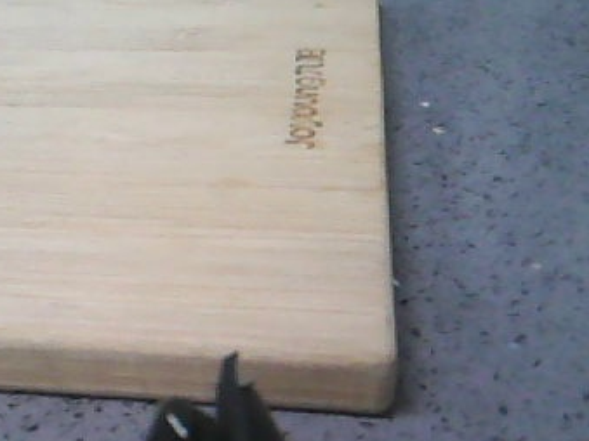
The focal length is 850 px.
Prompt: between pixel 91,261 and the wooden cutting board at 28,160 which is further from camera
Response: wooden cutting board at 28,160

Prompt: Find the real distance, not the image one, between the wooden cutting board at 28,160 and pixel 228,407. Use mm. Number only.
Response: 159

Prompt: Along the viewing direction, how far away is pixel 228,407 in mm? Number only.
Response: 107

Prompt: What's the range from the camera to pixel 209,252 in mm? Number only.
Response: 207

